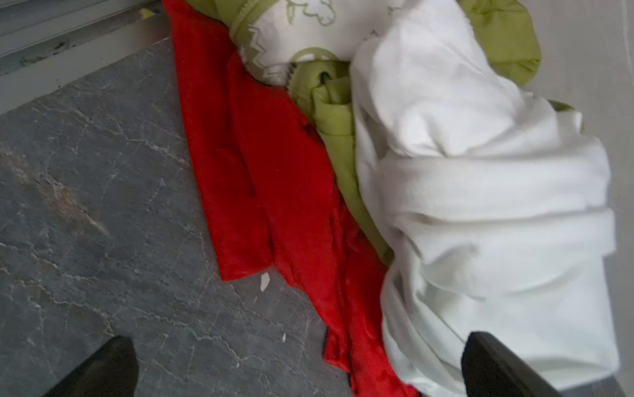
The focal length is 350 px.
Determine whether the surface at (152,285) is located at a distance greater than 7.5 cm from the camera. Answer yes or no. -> yes
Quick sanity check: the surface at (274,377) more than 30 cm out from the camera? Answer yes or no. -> no
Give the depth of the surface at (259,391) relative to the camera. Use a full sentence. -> Looking through the camera, the surface at (259,391) is about 20.7 cm away.
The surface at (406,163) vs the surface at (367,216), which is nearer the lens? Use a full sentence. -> The nearer to the camera, of the surface at (406,163) and the surface at (367,216), is the surface at (406,163).
